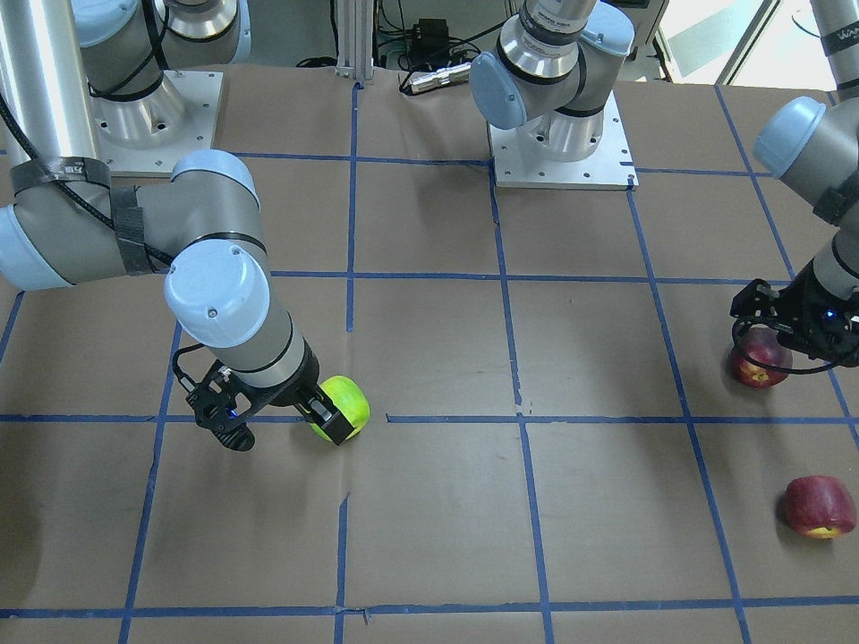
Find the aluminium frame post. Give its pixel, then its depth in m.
(353, 26), 1.099 m
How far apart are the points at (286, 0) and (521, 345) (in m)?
2.00
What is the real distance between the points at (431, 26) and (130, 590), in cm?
213.9
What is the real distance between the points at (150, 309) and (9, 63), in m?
0.45
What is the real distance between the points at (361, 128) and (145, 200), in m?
0.66
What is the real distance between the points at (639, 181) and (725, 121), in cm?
26.2
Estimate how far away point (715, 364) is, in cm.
92.0
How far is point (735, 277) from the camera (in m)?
1.00
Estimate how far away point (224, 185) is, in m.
0.56
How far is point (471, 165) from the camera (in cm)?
109.3
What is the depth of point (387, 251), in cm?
99.5
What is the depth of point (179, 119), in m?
1.08
